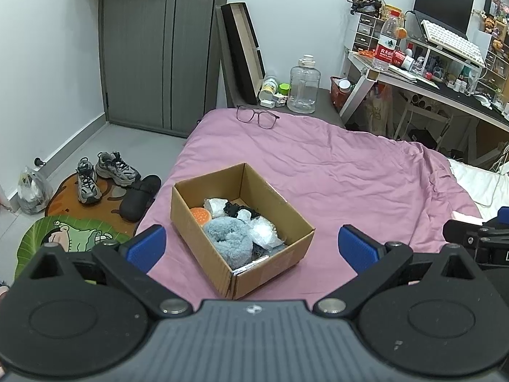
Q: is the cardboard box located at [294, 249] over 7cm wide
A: Yep.
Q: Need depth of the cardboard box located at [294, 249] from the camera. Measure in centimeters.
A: 39.0cm.
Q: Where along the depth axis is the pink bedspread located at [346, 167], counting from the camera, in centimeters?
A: 71.3cm.
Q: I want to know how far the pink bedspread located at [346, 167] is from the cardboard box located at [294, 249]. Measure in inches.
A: 15.6in.
